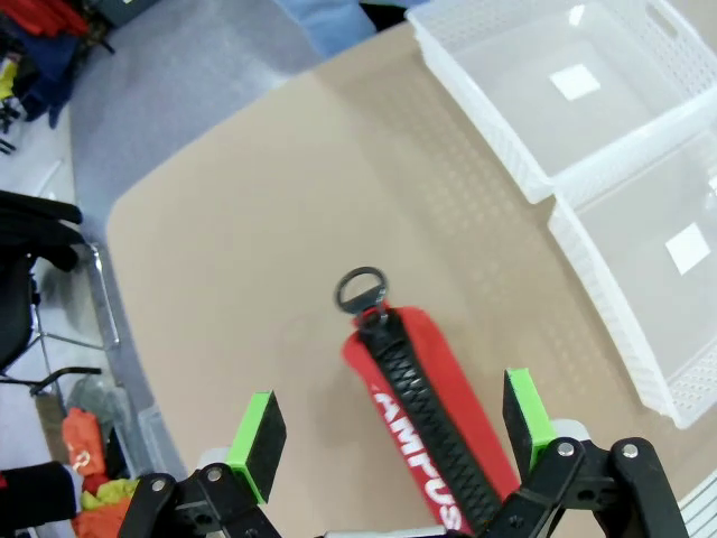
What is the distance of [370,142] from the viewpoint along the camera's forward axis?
1.277 feet

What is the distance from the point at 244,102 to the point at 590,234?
61.58 inches

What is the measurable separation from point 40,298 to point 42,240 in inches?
20.44

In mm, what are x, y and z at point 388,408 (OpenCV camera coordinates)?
(22, 107, 315)

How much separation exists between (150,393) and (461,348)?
1.377 meters

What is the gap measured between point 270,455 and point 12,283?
5.304 ft

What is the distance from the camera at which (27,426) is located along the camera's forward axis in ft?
4.517

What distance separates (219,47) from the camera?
166.7cm

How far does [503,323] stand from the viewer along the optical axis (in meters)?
0.336

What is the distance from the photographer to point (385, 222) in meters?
0.371

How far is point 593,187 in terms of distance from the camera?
1.014 ft

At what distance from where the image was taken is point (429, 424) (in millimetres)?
237

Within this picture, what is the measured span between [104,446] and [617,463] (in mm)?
1543

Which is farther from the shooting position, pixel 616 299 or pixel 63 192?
pixel 63 192

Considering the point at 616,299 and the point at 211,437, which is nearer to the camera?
the point at 616,299

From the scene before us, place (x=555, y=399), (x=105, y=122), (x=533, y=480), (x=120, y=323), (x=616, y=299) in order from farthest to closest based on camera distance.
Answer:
(x=105, y=122) → (x=120, y=323) → (x=555, y=399) → (x=616, y=299) → (x=533, y=480)

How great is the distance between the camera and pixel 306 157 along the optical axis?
0.399 meters

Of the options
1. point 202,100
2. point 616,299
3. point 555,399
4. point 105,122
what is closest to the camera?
point 616,299

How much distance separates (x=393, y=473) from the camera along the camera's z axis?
0.329m

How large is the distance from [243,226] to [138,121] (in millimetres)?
1743

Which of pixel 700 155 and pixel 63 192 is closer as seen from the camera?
pixel 700 155

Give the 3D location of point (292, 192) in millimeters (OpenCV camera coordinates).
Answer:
(-68, -83, 395)

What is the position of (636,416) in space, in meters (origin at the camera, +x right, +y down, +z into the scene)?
(0.251, 0.128, 0.296)
